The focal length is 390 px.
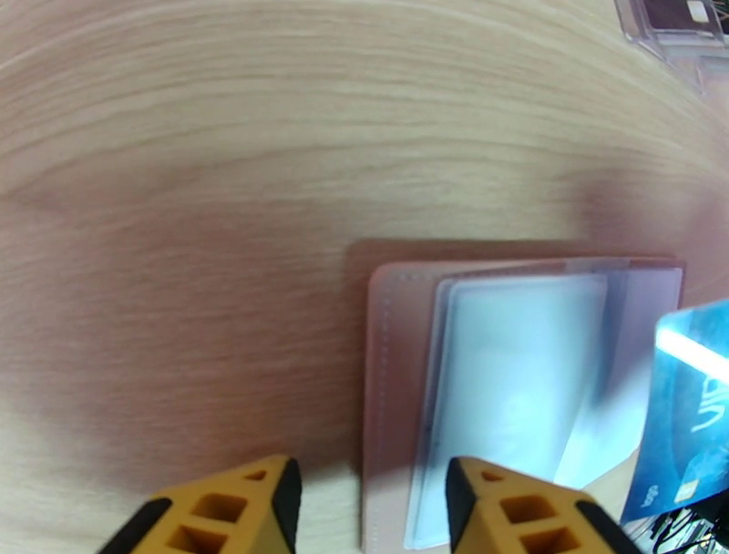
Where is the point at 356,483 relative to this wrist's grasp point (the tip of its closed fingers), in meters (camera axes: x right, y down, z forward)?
(-0.006, 0.010, 0.011)

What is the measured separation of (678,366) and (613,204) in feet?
0.20

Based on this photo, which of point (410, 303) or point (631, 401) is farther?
point (631, 401)

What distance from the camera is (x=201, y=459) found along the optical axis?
8.5 cm

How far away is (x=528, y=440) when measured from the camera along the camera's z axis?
109 mm

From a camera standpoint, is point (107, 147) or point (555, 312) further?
point (555, 312)

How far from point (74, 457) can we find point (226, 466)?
48mm

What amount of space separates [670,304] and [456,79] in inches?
5.49

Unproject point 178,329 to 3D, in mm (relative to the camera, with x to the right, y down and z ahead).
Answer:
(-42, 10, 77)

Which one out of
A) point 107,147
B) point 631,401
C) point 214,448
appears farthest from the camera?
point 631,401

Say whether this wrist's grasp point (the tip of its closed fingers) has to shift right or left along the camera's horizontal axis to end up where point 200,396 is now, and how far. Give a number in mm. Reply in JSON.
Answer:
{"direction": "left", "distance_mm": 42}

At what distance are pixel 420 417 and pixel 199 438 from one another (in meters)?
0.06

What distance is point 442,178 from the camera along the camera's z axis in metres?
0.09

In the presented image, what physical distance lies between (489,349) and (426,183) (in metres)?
0.04

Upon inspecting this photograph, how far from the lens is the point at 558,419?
0.369 feet

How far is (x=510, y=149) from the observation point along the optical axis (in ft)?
0.30

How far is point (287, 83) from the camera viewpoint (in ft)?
0.24

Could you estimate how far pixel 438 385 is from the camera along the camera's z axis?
9.5 centimetres

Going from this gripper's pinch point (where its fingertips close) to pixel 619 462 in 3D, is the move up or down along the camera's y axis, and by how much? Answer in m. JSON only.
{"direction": "down", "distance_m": 0.046}

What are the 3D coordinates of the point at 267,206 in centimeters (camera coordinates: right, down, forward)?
(-2.1, -1.6, 7.8)

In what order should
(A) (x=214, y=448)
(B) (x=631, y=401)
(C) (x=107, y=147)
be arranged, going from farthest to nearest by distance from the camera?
(B) (x=631, y=401) > (A) (x=214, y=448) > (C) (x=107, y=147)

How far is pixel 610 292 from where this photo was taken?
110mm

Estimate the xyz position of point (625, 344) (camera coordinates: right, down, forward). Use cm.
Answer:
(10.0, 2.3, 12.1)

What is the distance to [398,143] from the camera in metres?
0.08

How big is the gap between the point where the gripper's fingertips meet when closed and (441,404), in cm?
2.5

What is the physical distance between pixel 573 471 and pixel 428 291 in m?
0.12
